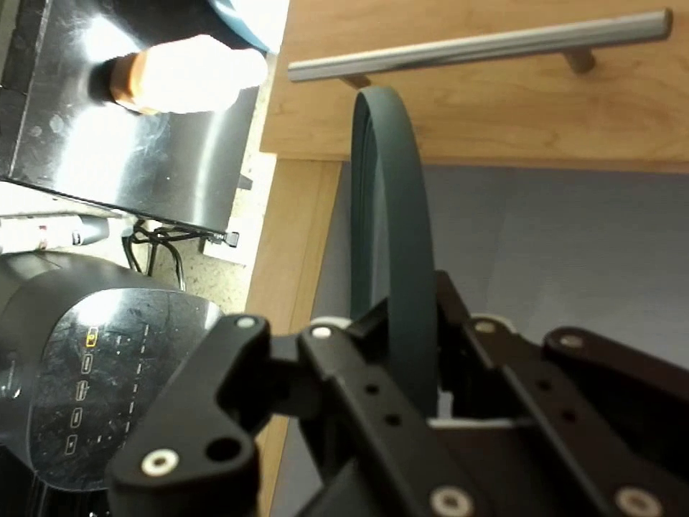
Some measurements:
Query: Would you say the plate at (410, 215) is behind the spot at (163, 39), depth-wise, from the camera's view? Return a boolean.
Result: false
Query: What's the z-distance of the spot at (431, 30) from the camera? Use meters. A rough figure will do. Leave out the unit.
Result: 0.30
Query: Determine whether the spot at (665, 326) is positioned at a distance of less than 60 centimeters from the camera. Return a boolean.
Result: true
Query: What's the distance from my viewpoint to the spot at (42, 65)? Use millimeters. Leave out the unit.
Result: 535
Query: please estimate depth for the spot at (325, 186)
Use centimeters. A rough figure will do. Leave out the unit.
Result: 36
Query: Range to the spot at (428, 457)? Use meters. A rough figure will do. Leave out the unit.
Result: 0.08
